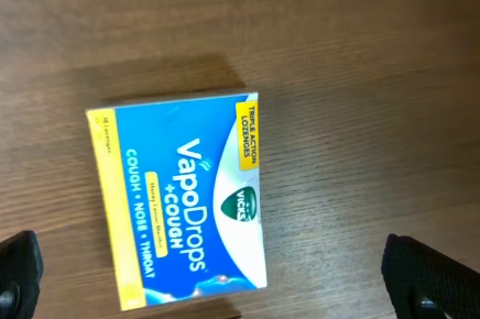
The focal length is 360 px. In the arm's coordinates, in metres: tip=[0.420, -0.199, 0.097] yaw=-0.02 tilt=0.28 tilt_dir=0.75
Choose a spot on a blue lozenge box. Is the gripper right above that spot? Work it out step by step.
Blue lozenge box: at (176, 146)
Spot straight below the gripper: (187, 151)
Error right in the picture ≈ -0.005 m
Error up in the picture ≈ 0.003 m
Picture right, in the arm's axes = (cos(yaw), sin(yaw)) = (cos(-0.02), sin(-0.02)) = (1.000, -0.020)
Picture up, in the arm's axes = (-sin(yaw), cos(yaw)) = (0.020, 1.000)
Move = error right × picture right + error up × picture up = -0.005 × (1.000, -0.020) + 0.003 × (0.020, 1.000) = (-0.005, 0.003) m
Target = tip + move = (0.420, -0.199) + (-0.005, 0.003) = (0.415, -0.196) m
Distance to move = √((-0.005)² + 0.003²) = 0.006 m
Lined up (within 0.02 m)? 0.006 < 0.02, so yes
